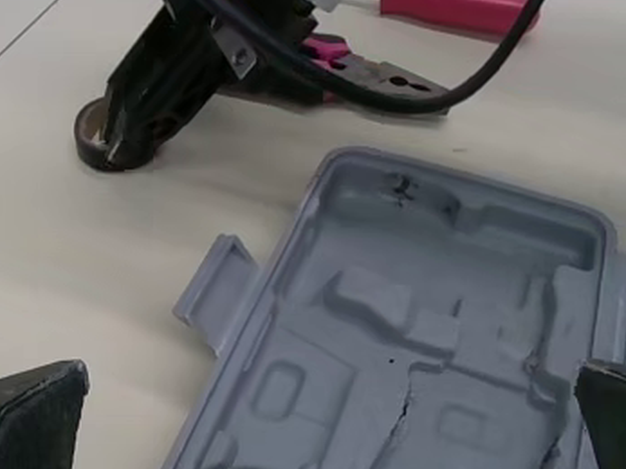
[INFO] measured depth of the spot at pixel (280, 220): 30.6 centimetres
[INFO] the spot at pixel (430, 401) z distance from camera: 24.5 centimetres
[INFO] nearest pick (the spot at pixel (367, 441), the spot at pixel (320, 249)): The spot at pixel (367, 441)
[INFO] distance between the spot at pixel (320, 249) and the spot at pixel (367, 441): 9.2 centimetres
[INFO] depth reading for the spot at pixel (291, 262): 27.2 centimetres
